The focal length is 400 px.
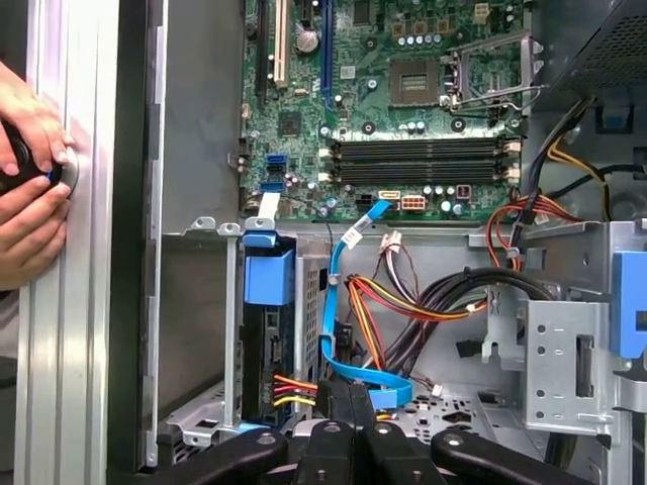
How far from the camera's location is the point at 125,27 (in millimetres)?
223

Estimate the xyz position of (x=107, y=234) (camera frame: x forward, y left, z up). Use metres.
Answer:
(0.429, 0.233, 0.014)

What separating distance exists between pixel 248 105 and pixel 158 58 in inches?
5.90

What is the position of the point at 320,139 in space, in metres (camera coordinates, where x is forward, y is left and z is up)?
(0.361, 0.002, 0.097)

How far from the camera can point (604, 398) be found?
7.10 inches

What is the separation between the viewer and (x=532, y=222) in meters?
0.290

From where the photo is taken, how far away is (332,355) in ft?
0.916

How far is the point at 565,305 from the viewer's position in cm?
18.4

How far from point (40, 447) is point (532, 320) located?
0.521 meters

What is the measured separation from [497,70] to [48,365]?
0.544 metres

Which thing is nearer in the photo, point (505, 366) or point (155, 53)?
point (155, 53)

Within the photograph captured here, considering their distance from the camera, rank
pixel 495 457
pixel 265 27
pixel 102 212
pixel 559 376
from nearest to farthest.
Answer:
1. pixel 495 457
2. pixel 559 376
3. pixel 265 27
4. pixel 102 212

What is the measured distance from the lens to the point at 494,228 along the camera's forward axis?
0.330 metres

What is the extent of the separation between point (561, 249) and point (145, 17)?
27.6cm

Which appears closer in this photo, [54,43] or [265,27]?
[265,27]

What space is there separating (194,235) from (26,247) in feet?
0.900

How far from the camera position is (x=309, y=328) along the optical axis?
0.837 feet

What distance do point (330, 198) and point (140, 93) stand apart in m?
0.175

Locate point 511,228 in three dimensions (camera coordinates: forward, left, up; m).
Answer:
(0.327, -0.154, 0.016)

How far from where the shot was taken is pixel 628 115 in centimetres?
31.6

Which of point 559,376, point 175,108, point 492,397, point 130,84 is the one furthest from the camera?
point 492,397

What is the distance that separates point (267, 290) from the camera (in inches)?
8.67

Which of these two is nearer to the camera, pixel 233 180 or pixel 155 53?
pixel 155 53
